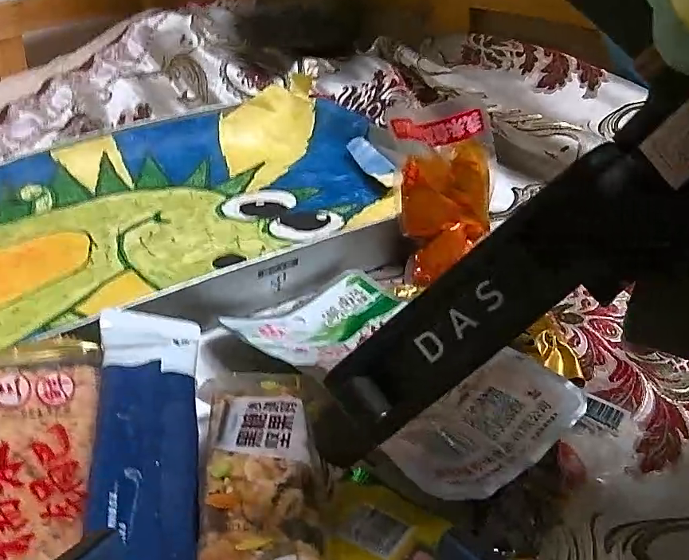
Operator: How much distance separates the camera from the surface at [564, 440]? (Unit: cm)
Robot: About 22.7 centimeters.
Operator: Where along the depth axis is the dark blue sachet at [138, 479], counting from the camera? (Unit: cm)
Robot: About 18.2 centimeters.
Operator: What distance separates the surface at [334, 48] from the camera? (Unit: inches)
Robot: About 25.0 inches.
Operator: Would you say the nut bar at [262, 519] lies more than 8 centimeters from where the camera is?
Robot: Yes.
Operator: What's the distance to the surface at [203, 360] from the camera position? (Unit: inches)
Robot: About 11.0 inches.
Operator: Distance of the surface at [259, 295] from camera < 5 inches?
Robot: No.
